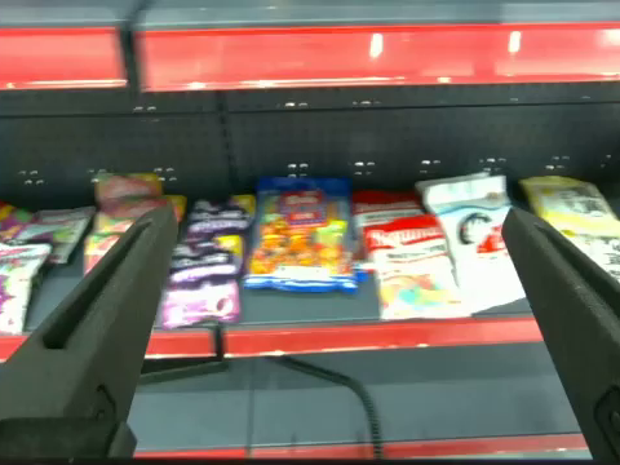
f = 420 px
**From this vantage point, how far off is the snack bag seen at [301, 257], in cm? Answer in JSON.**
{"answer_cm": 63.9}

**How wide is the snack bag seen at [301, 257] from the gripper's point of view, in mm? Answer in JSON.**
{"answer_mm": 146}

